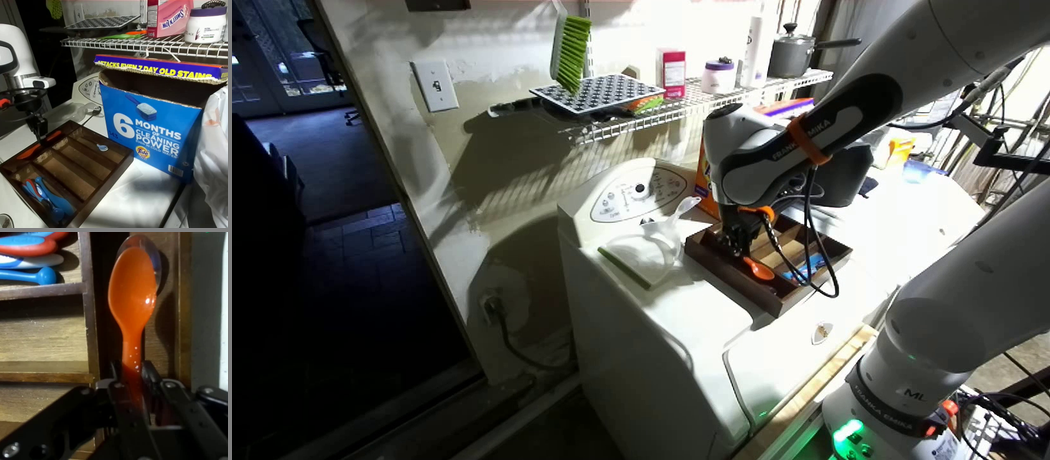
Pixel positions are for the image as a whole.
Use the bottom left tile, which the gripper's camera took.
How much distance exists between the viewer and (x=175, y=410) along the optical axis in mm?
103

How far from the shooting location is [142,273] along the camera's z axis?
0.159 meters

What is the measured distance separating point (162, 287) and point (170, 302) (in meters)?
0.016

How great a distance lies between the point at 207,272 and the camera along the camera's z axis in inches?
8.30

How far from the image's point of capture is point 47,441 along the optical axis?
8.5 cm

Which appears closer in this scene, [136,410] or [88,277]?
[136,410]

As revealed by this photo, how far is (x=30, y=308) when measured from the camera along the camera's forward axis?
229 mm

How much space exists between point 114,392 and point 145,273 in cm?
8.5

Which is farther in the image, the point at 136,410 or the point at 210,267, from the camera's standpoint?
the point at 210,267

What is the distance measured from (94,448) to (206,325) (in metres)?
0.148

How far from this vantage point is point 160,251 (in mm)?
205

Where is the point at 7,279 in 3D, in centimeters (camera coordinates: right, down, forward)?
(-10.3, -6.5, 21.7)

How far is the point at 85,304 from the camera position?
17.7 cm

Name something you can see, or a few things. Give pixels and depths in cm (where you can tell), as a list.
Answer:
- see-through spoon [152, 247]
- orange spoon [131, 292]: 15.8 cm

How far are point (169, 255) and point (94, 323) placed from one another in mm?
89

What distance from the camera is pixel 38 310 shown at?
22.9 centimetres

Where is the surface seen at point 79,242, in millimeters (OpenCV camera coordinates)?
(-26, -76, 169)

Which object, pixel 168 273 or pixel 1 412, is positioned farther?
pixel 1 412
